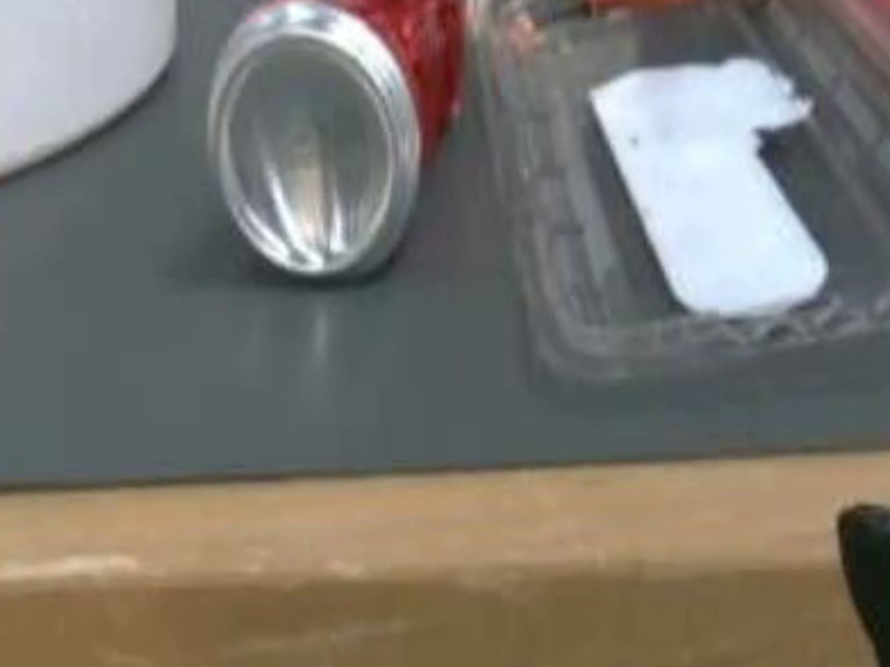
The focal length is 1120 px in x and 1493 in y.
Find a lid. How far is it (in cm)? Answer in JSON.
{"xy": [308, 117], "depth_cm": 27.7}
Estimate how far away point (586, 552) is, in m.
0.211
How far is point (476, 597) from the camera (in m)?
0.215
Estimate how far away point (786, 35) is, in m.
0.345
